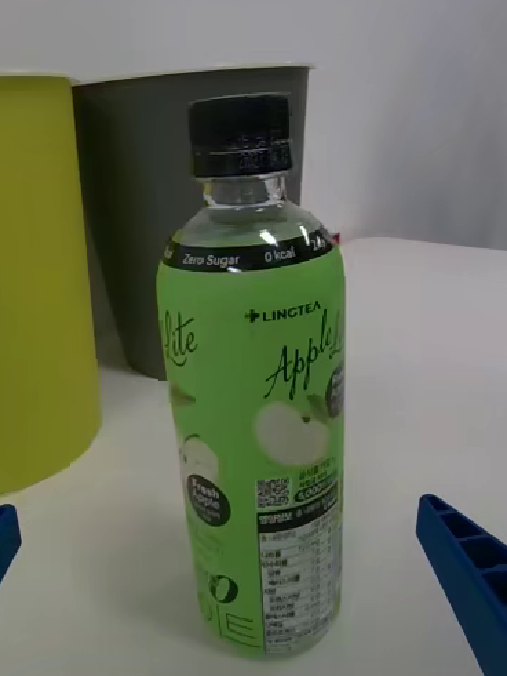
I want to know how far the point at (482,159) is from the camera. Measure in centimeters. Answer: About 99.2 centimeters.
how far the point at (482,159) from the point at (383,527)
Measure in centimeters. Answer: 88.9 centimeters or so.
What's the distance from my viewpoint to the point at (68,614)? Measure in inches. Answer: It's roughly 9.2 inches from the lens.
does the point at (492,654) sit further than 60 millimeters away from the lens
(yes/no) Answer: yes
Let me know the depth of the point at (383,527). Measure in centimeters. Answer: It's 28.2 centimeters away.
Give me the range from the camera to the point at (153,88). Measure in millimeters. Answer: 341 millimeters.
